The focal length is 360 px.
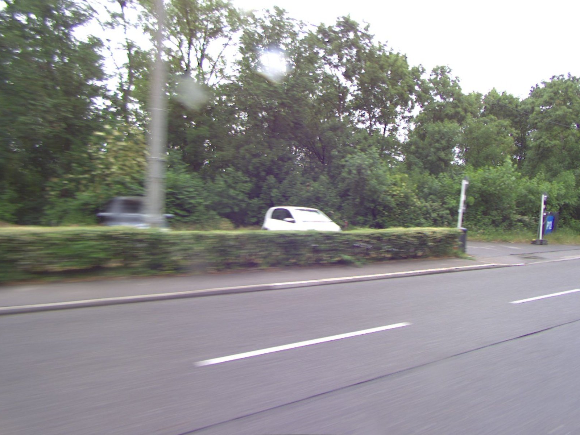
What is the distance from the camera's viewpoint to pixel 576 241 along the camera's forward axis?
22715mm

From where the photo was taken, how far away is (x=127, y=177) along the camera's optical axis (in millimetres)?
19511

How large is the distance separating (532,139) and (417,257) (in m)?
25.0

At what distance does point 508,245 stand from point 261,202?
1406 centimetres

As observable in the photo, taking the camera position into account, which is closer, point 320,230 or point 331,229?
point 320,230

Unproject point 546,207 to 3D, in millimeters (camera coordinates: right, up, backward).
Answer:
(18019, 659, -24559)

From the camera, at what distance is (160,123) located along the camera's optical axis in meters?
7.98

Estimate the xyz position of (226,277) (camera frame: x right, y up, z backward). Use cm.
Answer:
(-144, -130, -813)

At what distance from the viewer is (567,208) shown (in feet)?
89.7

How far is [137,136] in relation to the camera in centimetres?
2326

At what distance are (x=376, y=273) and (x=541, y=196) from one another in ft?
61.5

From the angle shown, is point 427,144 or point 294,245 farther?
point 427,144

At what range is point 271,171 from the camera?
2385 centimetres

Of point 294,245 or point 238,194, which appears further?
point 238,194

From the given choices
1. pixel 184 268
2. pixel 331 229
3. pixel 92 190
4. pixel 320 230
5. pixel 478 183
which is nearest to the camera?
pixel 184 268

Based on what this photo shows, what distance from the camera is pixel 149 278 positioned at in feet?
24.4

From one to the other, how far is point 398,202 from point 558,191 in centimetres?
1344

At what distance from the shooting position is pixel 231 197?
21999 mm

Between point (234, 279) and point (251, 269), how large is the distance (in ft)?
3.76

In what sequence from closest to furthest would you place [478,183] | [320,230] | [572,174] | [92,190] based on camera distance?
[320,230], [92,190], [478,183], [572,174]

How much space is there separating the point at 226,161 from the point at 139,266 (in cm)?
1622

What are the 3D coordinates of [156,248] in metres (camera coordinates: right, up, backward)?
(-2.89, -0.65, -7.79)

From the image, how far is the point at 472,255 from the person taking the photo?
12960 millimetres
